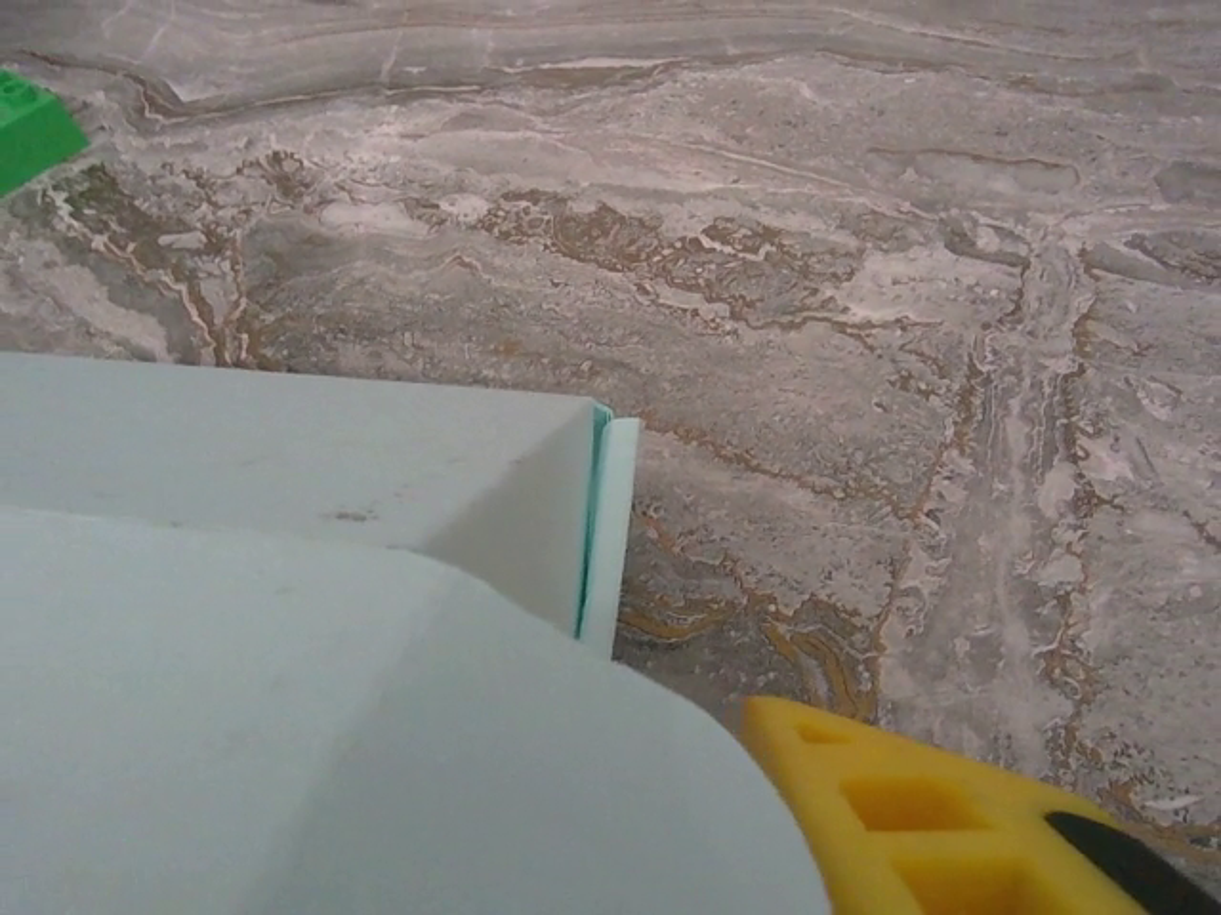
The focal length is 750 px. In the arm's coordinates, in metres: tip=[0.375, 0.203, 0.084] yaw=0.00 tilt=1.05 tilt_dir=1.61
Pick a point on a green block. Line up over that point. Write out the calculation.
Green block: pixel (41, 134)
Where the gripper would land: (642, 824)
Offset right in the image ≈ -0.204 m
Offset up in the image ≈ 0.221 m
Image right, in the arm's axes = (cos(yaw), sin(yaw)) = (cos(0.00), sin(0.00)) = (1.000, 0.000)
Image up, in the arm's axes = (-sin(yaw), cos(yaw)) = (0.000, 1.000)
Move = offset right · image right + offset up · image up = -0.204 · (1.000, 0.000) + 0.221 · (0.000, 1.000) = (-0.204, 0.221) m
New position = tip + move = (0.375, 0.203) + (-0.204, 0.221) = (0.171, 0.424) m
Distance to move = √((-0.204)² + 0.221²) = 0.301 m
Already lined up (within 0.02 m)? 0.301 ≥ 0.02, so no
